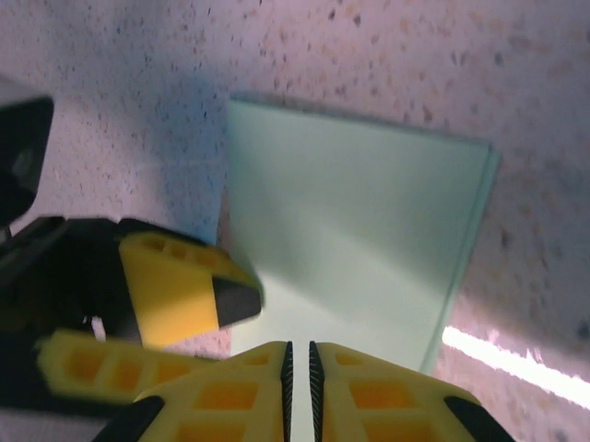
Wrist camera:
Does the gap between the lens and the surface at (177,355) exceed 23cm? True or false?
false

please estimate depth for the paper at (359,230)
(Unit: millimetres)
approximately 114mm

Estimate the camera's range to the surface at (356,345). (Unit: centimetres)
approximately 13.0cm

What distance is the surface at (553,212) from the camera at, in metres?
approximately 0.078m

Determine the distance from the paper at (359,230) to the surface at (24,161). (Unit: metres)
approximately 0.108m

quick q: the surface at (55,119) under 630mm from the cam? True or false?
true

